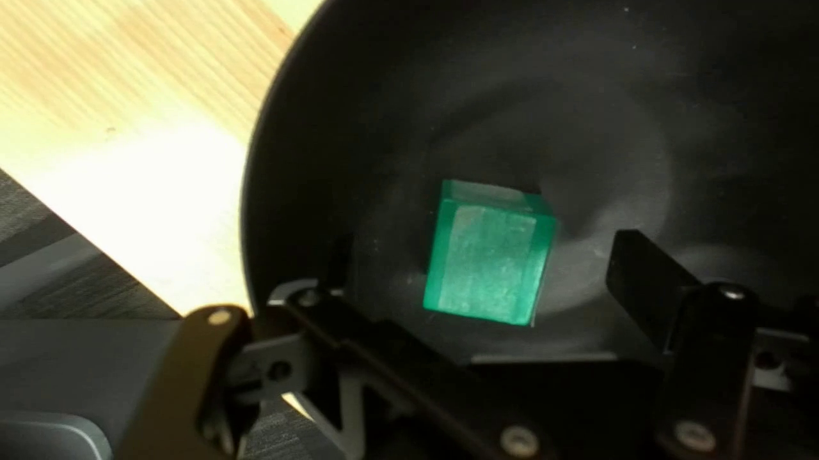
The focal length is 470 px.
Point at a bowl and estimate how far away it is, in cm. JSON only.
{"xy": [358, 96], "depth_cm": 15.0}
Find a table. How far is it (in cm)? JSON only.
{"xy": [141, 71], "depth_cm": 18.6}
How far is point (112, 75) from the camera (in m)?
0.188
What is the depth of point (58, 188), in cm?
20.4
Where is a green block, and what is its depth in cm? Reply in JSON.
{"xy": [492, 262], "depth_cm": 16.1}
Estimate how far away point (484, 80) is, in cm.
16.6
